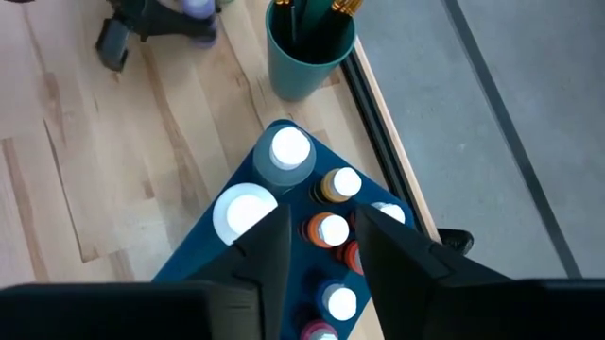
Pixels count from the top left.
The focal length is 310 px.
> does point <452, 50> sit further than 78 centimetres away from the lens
Yep.
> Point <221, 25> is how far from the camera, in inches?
I'd estimate 15.8 inches.
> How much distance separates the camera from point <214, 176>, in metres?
Point <214, 176> sits about 0.364 metres away.
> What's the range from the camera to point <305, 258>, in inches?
That's 14.5 inches.
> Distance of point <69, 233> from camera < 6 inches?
Nope.
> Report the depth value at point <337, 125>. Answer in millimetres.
Its depth is about 405 millimetres.
